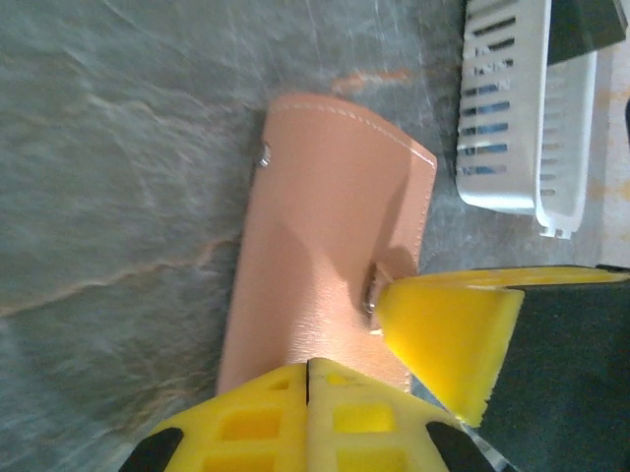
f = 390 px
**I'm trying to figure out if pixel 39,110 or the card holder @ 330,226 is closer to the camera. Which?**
That would be pixel 39,110.

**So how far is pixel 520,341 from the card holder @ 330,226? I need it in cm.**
Roughly 5.2 cm in a straight line.

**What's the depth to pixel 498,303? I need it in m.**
Around 0.089 m.

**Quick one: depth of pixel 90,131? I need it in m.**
Estimated at 0.079 m.

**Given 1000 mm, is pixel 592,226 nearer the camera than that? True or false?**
True

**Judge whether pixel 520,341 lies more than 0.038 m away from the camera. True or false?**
True

